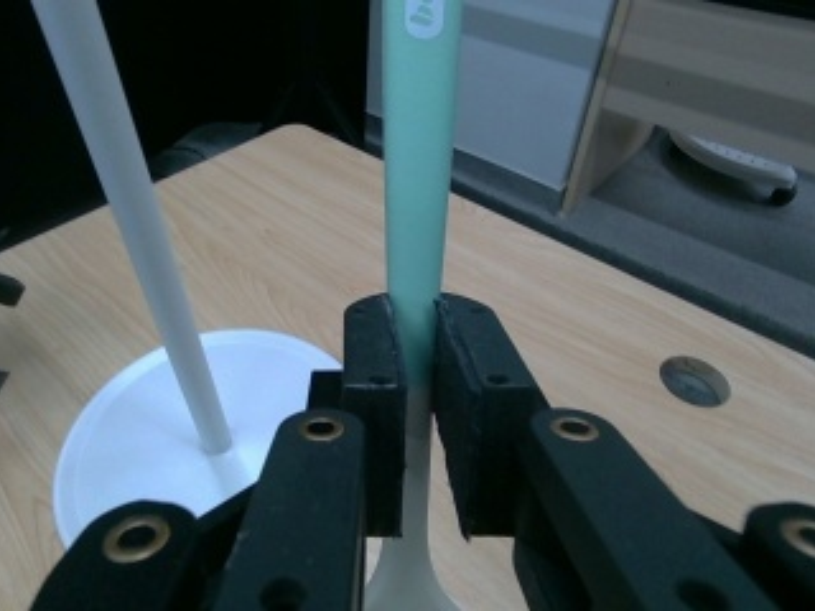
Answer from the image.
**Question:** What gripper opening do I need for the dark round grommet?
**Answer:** 4.7 cm

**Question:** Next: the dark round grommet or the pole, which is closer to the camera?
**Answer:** the pole

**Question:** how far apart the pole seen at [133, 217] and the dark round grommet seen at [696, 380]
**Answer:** 40.7 cm

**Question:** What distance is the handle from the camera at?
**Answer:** 8.7 cm

